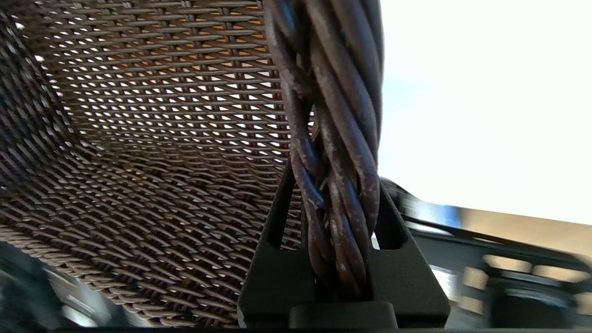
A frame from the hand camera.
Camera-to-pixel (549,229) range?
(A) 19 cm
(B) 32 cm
(B)
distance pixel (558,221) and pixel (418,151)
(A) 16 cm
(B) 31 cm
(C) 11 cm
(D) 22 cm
(A)
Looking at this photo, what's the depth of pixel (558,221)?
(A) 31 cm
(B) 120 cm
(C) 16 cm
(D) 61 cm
(A)
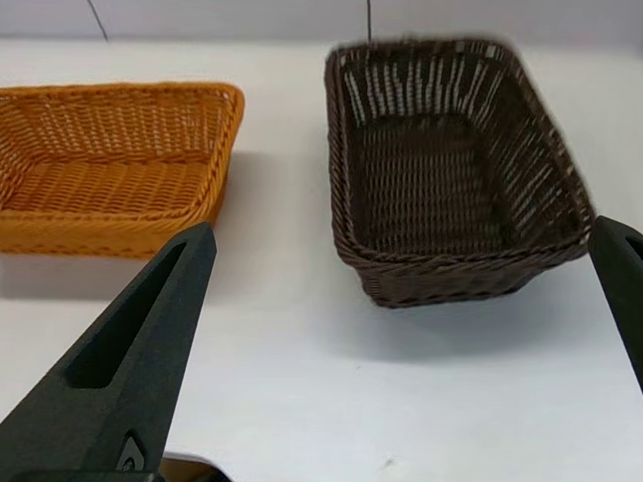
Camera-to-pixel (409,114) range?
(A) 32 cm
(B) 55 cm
(B)
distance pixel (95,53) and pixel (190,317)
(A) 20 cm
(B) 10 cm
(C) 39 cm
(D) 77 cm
(D)
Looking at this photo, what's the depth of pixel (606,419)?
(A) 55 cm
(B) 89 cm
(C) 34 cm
(C)
